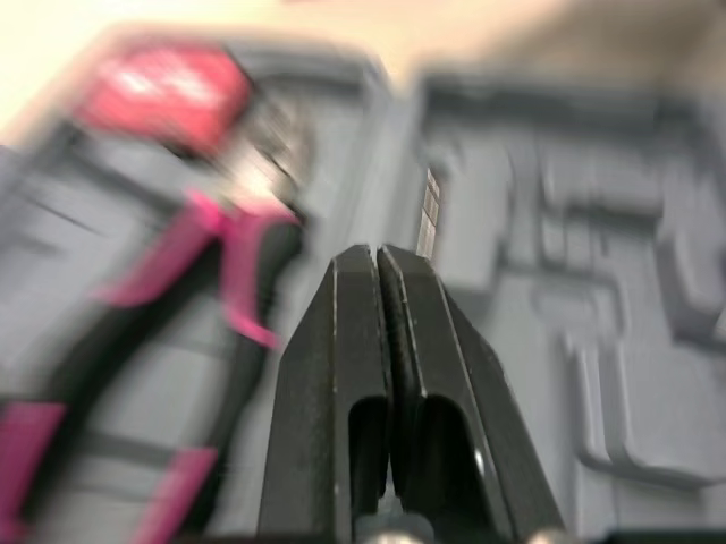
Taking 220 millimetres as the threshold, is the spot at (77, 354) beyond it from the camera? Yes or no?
No.

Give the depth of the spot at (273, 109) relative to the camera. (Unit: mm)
Around 175 millimetres.

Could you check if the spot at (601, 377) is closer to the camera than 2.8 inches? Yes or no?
No.

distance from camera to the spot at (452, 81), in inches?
Around 6.3 inches.

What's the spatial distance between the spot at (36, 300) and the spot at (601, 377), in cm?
Around 17.0 centimetres.

